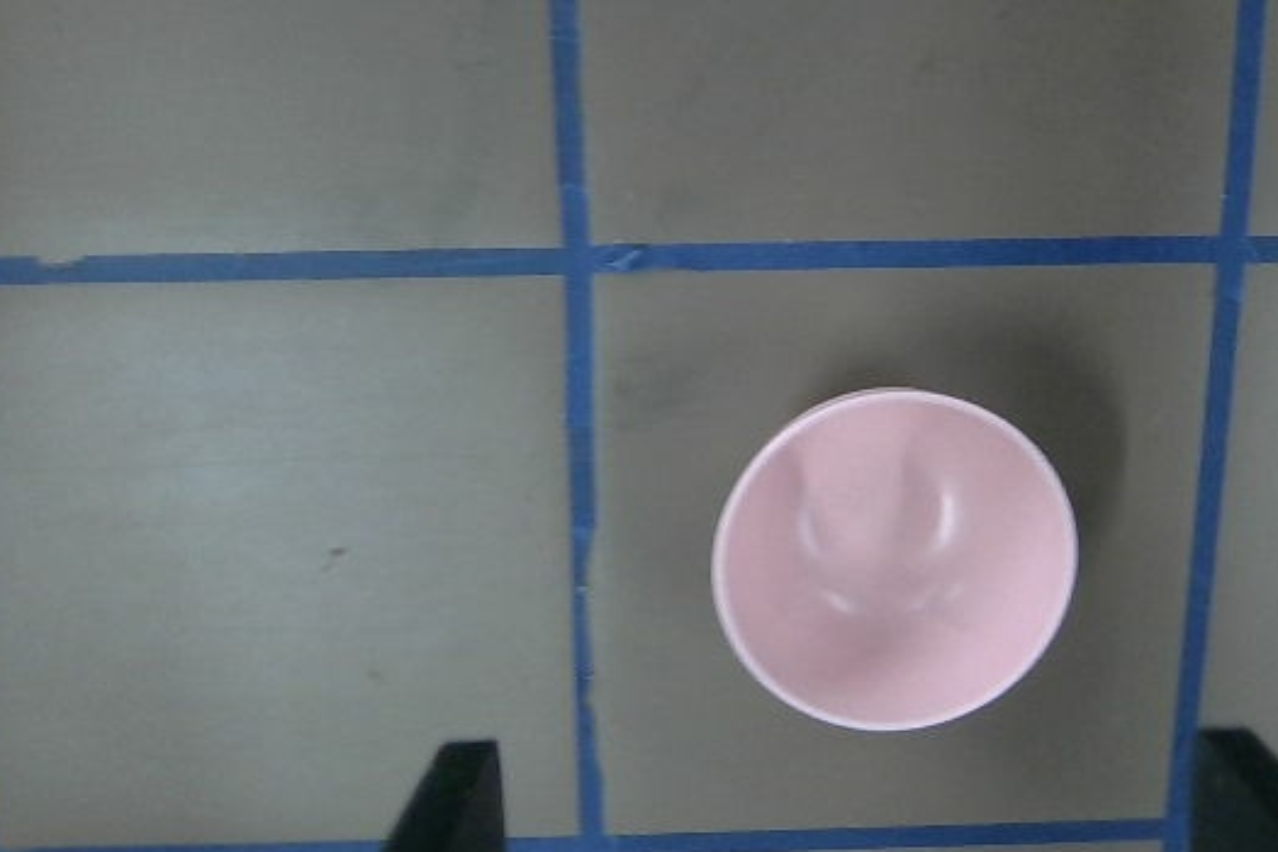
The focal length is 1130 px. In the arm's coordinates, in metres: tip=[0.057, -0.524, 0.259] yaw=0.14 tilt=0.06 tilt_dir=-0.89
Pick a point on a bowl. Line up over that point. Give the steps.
Bowl: pixel (892, 551)
Spot straight below the gripper: (777, 432)
Gap right in the image ~ 0.045 m
Gap up in the image ~ -0.060 m
Image right, in the arm's axes = (cos(yaw), sin(yaw)) = (cos(0.14), sin(0.14)) = (0.990, 0.140)
Image up, in the arm's axes = (-sin(yaw), cos(yaw)) = (-0.140, 0.990)
Move = gap right * image right + gap up * image up = 0.045 * (0.990, 0.140) + (-0.060) * (-0.140, 0.990) = (0.053, -0.053) m
Target = tip + move = (0.057, -0.524) + (0.053, -0.053) = (0.110, -0.577) m
Length of the move = sqrt(0.053**2 + (-0.053)**2) = 0.075 m
Already lined up (within 0.02 m)? 0.075 >= 0.02, so no
